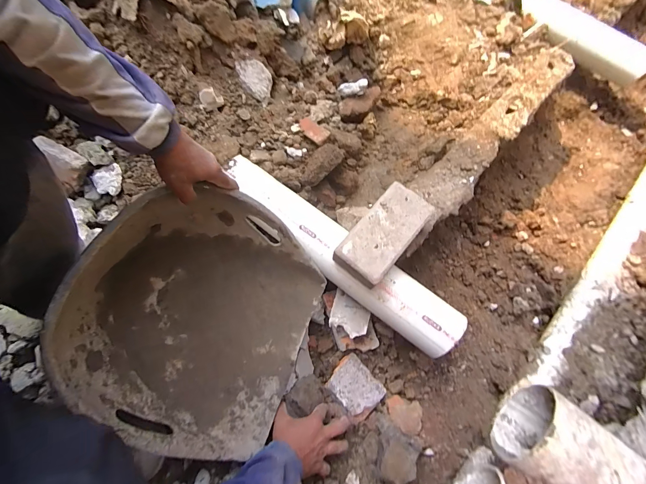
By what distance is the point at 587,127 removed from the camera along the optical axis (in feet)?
3.766

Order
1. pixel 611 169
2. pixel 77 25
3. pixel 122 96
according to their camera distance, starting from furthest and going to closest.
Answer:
1. pixel 611 169
2. pixel 122 96
3. pixel 77 25

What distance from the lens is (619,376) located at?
61.7cm

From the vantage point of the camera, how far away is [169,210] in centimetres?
50.6

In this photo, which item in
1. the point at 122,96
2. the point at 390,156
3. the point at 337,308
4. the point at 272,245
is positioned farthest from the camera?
the point at 390,156

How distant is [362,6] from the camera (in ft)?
2.978

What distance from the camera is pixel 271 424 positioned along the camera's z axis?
54.6 centimetres

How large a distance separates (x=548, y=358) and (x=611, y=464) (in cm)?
39.4

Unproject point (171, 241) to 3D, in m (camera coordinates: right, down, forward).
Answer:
(-0.272, -0.001, 0.554)

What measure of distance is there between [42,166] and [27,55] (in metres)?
0.166

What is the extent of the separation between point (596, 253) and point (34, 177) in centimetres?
118.9

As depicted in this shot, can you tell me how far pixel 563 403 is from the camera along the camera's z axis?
38.0 centimetres

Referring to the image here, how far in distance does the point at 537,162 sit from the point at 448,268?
565 mm

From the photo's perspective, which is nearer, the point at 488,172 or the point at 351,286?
the point at 351,286

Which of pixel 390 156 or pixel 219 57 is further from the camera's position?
pixel 390 156

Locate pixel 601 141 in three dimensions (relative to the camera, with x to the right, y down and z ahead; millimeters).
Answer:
(1017, -366, 1125)

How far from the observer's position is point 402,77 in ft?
3.053

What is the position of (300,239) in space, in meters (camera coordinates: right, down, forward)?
(-0.048, -0.005, 0.669)

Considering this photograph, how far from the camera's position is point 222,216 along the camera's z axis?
1.905 feet

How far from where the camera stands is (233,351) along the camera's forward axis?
56.3cm

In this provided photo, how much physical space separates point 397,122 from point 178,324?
786mm

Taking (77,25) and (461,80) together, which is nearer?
(77,25)

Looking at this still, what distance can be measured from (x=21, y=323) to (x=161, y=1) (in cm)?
67.4
